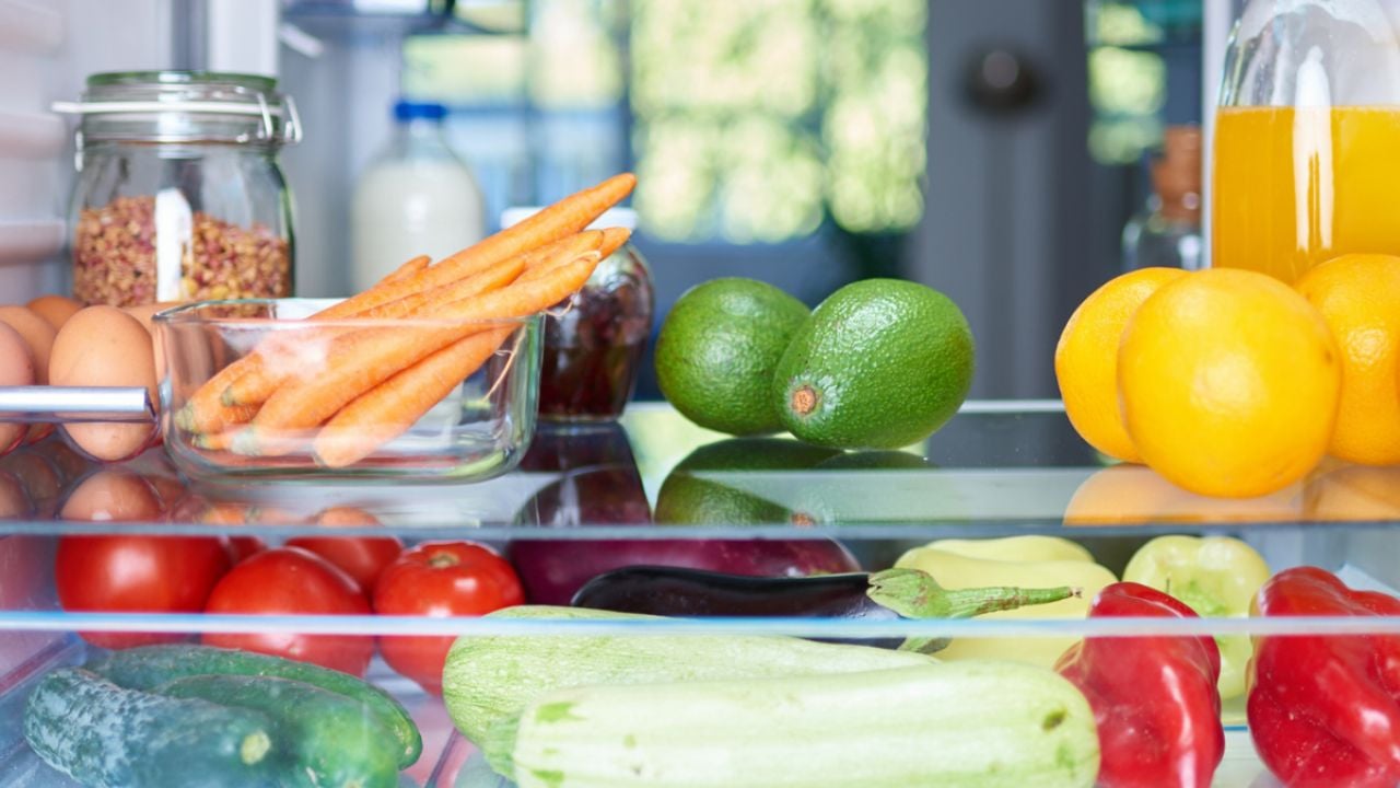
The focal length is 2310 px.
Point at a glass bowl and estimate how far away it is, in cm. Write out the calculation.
Pixel: (345, 394)
Edge pixels: (163, 385), (535, 403)
Size in the image = √((535 − 163)² + (403 − 385)²) = 372 px
True size ≈ 13.7 cm
Depth = focal length × true size / size in the image = 2310 × 13.7 / 372 = 85.1 cm
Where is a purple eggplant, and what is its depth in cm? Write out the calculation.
Pixel: (803, 597)
Edge pixels: (580, 588), (1075, 592)
Size in the image = √((1075 − 580)² + (592 − 588)²) = 495 px
True size ≈ 18.6 cm
Depth = focal length × true size / size in the image = 2310 × 18.6 / 495 = 86.8 cm
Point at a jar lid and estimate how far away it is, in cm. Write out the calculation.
Pixel: (183, 109)
Edge pixels: (54, 104), (294, 113)
Size in the image = √((294 − 54)² + (113 − 104)²) = 240 px
True size ≈ 11.5 cm
Depth = focal length × true size / size in the image = 2310 × 11.5 / 240 = 110.7 cm
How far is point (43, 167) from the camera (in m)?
1.132
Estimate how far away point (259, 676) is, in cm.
84.9
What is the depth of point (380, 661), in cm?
90.9
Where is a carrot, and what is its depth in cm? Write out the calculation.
Pixel: (438, 274)
Edge pixels: (189, 413), (634, 177)
Size in the image = √((634 − 189)² + (413 − 177)²) = 504 px
True size ≈ 20.6 cm
Depth = focal length × true size / size in the image = 2310 × 20.6 / 504 = 94.4 cm
